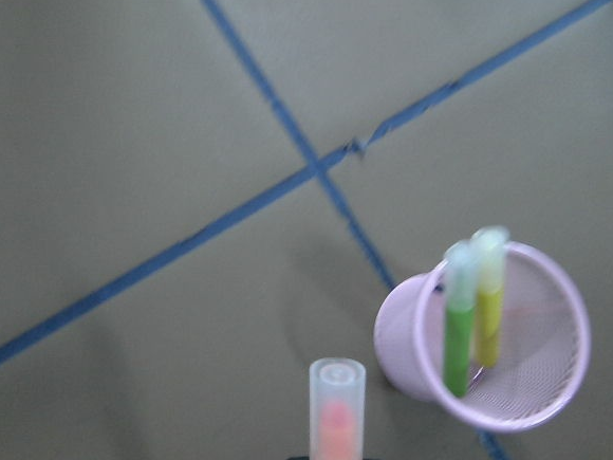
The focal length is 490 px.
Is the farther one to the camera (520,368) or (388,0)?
(388,0)

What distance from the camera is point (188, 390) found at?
320mm

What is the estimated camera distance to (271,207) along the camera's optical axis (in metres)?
0.344

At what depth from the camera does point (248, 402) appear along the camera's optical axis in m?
0.324

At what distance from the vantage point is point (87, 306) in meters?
0.322

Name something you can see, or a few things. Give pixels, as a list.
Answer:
- small round pink wire-mesh cup [398,339]
- slim orange pen [337,414]

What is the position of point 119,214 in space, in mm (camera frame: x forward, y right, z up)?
(335, -127, 11)

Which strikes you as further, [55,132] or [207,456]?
[55,132]

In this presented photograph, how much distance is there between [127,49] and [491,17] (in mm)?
277

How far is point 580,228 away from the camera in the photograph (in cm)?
36.8

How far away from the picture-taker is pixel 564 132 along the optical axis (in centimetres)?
37.6

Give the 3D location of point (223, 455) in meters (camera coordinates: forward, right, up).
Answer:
(0.318, -0.054, -0.145)

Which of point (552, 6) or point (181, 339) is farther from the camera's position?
point (552, 6)

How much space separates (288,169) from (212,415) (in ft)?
0.567

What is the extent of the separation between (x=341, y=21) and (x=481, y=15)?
110 millimetres

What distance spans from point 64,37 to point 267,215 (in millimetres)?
195

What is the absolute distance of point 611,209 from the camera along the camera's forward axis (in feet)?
1.219

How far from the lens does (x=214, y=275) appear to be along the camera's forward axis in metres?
0.333
